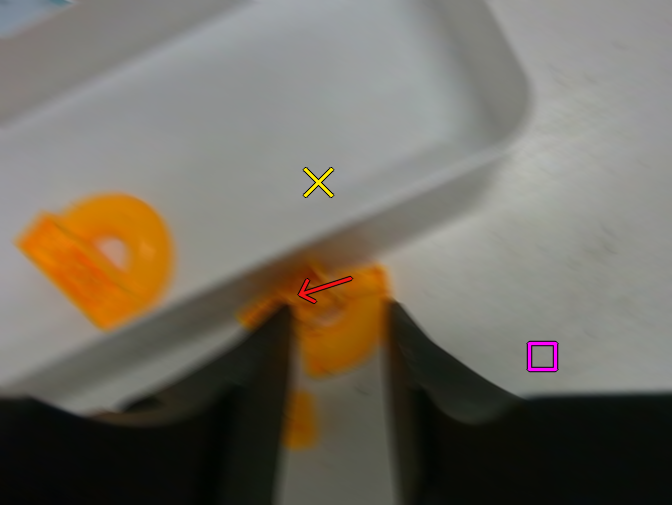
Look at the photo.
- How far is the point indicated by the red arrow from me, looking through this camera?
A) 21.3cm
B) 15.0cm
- B
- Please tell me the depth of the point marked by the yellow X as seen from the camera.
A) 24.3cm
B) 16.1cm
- B
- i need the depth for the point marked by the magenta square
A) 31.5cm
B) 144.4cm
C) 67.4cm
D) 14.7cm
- D
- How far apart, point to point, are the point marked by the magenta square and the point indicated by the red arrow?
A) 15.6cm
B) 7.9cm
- B
